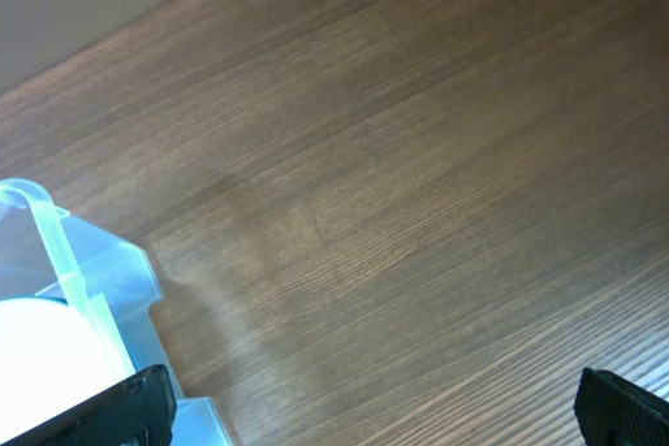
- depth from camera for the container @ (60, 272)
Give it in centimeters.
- That's 27.2 cm.
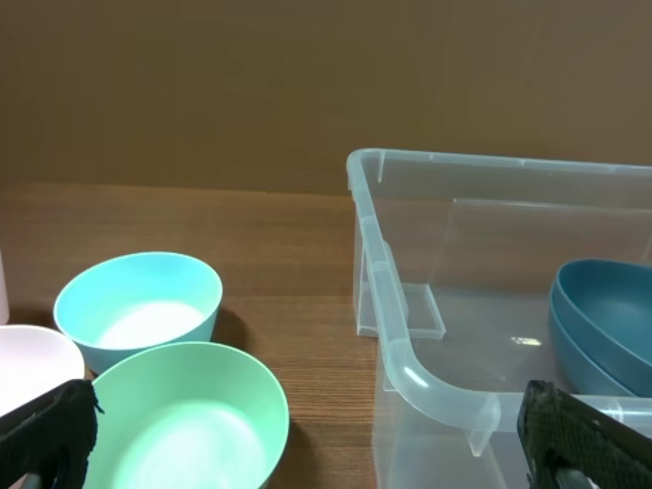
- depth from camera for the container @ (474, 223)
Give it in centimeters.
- That's 39.5 cm.
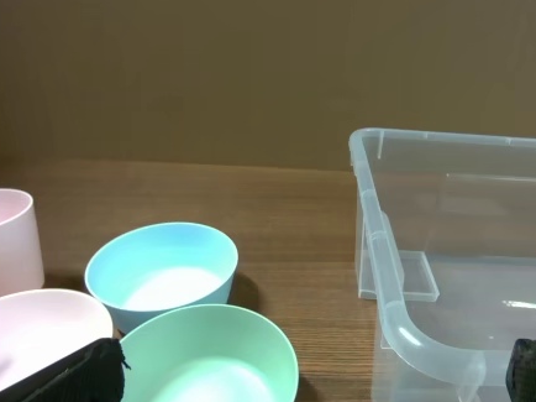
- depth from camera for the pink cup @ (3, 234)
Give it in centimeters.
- That's 30.1 cm.
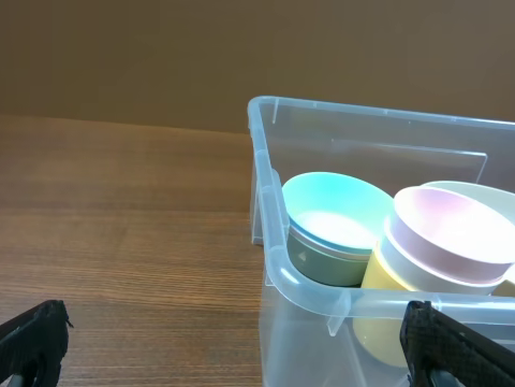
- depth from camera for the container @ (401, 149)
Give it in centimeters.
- That's 40.1 cm.
